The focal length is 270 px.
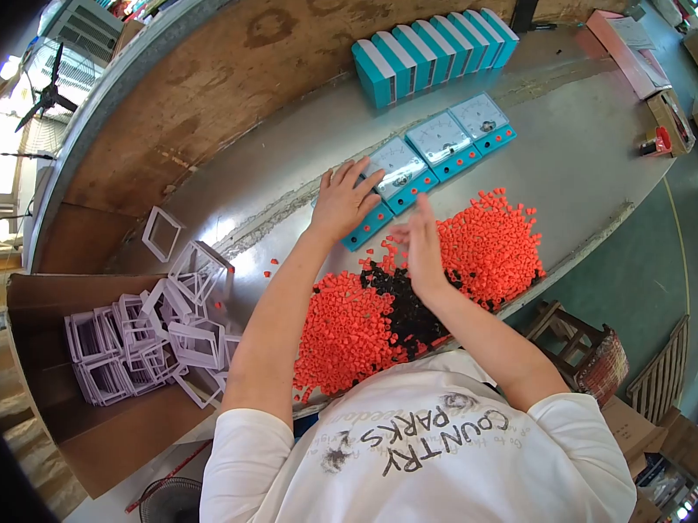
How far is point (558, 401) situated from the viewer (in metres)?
0.198

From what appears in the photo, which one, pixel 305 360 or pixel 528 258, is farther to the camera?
pixel 305 360

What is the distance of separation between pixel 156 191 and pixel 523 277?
2.742 ft

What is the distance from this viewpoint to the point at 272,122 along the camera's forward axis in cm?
51.6

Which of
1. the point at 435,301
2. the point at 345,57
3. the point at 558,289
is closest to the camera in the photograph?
the point at 435,301

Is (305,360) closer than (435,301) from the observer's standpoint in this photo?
No

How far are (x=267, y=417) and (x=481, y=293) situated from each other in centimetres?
41.0

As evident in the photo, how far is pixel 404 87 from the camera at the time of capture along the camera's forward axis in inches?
16.98

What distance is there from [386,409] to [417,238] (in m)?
0.223

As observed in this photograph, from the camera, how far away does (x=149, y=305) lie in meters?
0.469

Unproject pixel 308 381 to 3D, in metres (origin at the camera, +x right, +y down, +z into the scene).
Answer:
(-0.089, 0.251, 0.518)

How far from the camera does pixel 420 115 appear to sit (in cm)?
47.4

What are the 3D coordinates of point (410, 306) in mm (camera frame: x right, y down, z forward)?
(111, 84, 479)

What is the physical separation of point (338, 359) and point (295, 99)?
546mm

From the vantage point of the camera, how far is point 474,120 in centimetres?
41.6

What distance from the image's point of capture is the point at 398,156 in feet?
1.448

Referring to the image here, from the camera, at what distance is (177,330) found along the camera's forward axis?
18.91 inches

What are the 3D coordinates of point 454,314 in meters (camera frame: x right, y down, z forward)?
(0.145, 0.075, 0.346)

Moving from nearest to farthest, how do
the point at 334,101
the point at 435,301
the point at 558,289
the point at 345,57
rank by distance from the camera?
the point at 435,301, the point at 345,57, the point at 334,101, the point at 558,289

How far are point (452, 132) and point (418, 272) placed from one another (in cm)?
27.6

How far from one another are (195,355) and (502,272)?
70.0 cm

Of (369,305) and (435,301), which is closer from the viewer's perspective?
(435,301)

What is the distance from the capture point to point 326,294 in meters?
0.497
